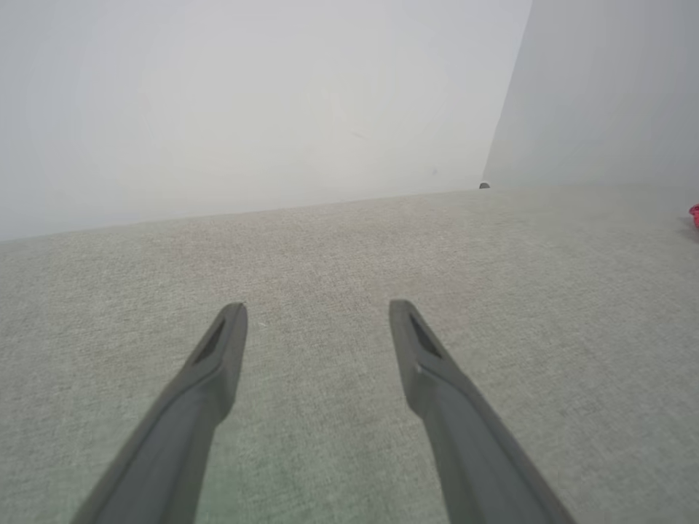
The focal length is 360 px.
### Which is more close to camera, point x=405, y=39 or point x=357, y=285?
point x=357, y=285

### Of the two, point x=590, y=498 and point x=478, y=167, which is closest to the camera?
point x=590, y=498

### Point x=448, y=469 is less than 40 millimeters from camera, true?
no

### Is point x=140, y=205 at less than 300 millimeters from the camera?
no

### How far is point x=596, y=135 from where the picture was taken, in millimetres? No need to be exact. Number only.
730

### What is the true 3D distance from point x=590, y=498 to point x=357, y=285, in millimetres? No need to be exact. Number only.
148

